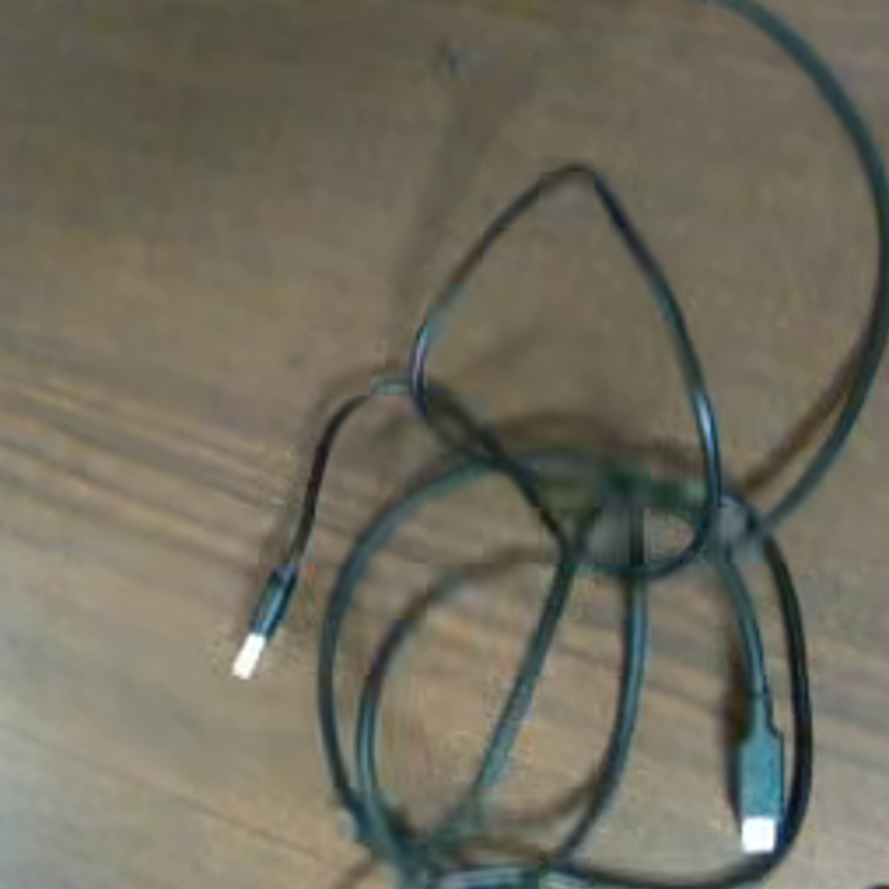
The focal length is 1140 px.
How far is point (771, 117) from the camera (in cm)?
30.5
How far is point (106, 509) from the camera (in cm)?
34.3
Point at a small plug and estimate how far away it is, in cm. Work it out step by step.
Location: (761, 747)
Edge pixels: (759, 712), (759, 852)
Apparent span = 852 − 712 = 140 px
True span ≈ 3.6 cm
Depth = focal length × true span ÷ apparent span = 1140 × 3.6 ÷ 140 = 29.3 cm
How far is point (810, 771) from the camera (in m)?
0.29
